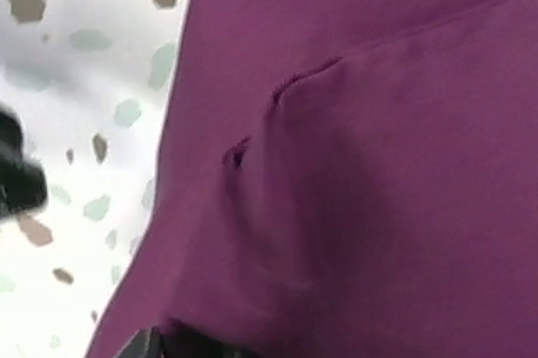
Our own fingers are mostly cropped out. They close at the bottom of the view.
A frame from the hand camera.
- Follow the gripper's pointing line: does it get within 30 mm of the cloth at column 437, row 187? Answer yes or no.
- No.
